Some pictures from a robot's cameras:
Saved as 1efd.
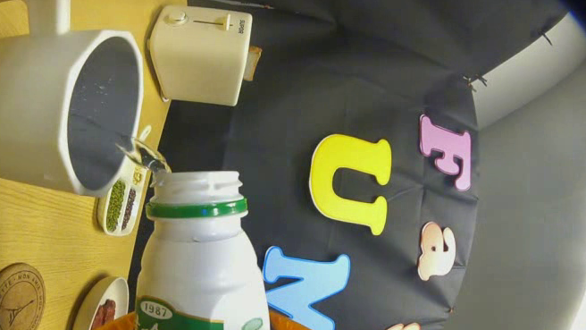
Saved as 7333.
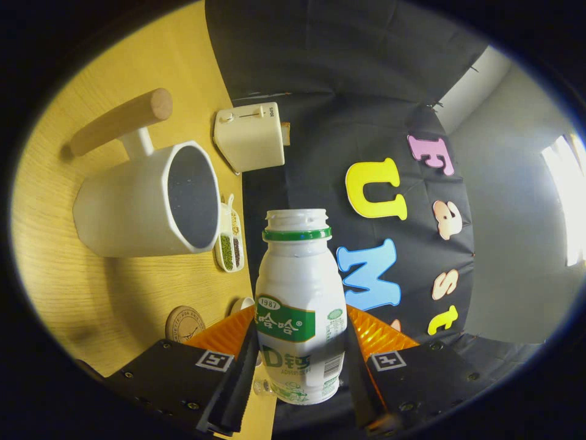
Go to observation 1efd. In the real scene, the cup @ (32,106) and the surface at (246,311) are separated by 4.3 inches, point to point.
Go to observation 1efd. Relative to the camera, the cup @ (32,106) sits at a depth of 2.5 inches.
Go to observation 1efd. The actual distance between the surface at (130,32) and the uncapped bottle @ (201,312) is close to 15.9 inches.
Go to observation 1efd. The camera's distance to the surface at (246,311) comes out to 3.6 inches.
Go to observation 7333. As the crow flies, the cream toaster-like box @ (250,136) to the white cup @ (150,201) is 15.2 inches.
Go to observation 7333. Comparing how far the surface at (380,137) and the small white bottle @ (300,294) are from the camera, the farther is the surface at (380,137).
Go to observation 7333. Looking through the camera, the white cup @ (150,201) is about 3.2 inches away.
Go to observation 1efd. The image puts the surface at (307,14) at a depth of 34.4 inches.
